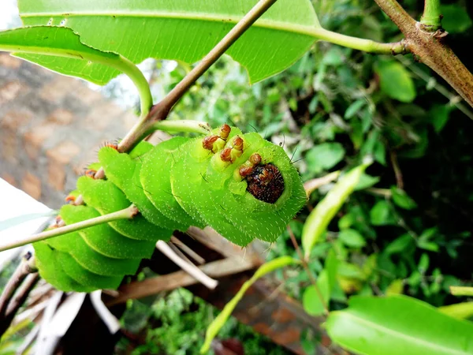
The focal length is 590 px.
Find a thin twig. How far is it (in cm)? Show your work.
Position in the image: (308, 270)
Edge pixels: (288, 226), (328, 313)
Apparent size = √((328 - 288)² + (313 - 226)²) = 96 px
Actual size ≈ 4.0 cm
Depth = focal length · actual size / apparent size = 590 · 4.0 / 96 = 24.6 cm
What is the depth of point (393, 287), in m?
0.31
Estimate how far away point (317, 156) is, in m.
0.32
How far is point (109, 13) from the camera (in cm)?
14.6
